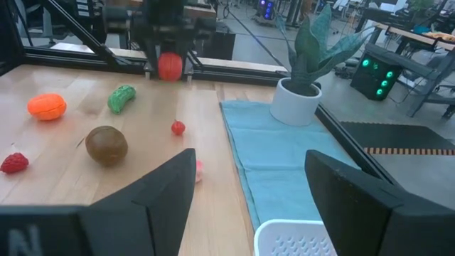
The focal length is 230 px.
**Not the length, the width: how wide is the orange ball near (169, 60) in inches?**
1.5 inches.

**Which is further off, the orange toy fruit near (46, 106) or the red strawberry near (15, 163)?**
The orange toy fruit.

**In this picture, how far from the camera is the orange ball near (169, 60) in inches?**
14.4 inches.

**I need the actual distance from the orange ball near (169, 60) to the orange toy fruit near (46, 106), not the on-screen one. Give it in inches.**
8.6 inches.

